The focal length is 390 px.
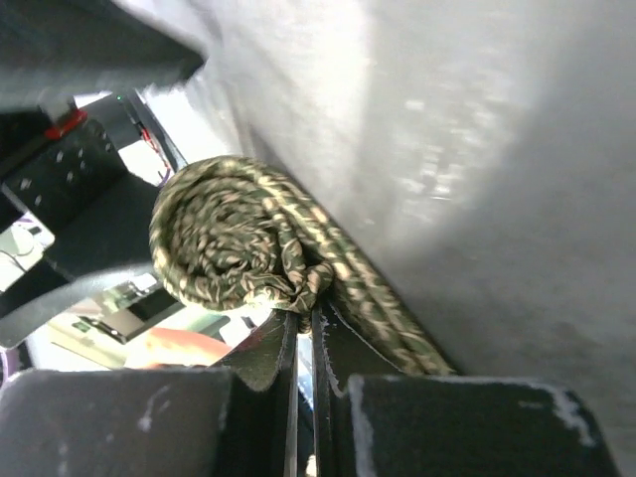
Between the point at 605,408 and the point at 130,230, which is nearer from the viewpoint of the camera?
the point at 605,408

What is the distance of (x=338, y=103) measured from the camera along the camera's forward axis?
0.07 metres

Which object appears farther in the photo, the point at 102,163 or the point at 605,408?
the point at 102,163

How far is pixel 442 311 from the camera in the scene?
0.08 metres

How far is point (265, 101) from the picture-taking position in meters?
0.10

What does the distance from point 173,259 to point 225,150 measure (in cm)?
7.7

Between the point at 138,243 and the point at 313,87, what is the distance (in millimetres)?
134

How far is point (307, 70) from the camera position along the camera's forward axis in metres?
0.07

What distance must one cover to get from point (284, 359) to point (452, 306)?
3.6 cm

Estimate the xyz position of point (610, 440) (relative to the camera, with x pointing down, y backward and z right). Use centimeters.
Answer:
(2.9, -5.7, 4.3)

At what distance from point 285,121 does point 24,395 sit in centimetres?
8.2

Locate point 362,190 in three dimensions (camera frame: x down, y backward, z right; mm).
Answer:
(-11, -83, 9)

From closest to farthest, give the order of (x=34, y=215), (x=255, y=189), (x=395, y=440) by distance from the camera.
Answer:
(x=395, y=440)
(x=255, y=189)
(x=34, y=215)

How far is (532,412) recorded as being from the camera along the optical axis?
0.03 meters

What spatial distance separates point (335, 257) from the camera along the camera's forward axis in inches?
4.19

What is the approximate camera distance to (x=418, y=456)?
3.0cm

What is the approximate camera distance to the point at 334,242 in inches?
4.24
